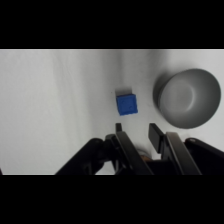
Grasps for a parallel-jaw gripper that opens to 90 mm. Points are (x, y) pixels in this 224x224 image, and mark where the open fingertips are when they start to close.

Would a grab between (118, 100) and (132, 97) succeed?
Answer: No

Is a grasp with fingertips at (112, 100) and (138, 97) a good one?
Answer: Yes

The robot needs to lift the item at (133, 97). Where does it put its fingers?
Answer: [[114, 106], [138, 102]]

